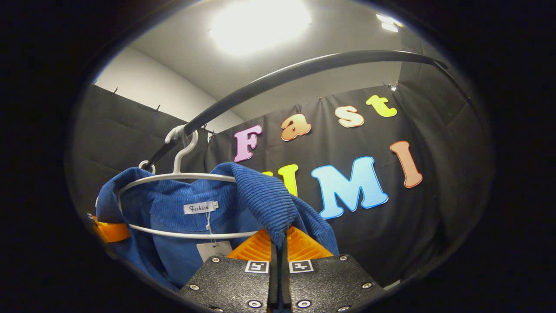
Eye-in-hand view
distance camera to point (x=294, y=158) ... 834 millimeters
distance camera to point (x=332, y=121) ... 835 millimeters
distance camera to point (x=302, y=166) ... 778 millimeters
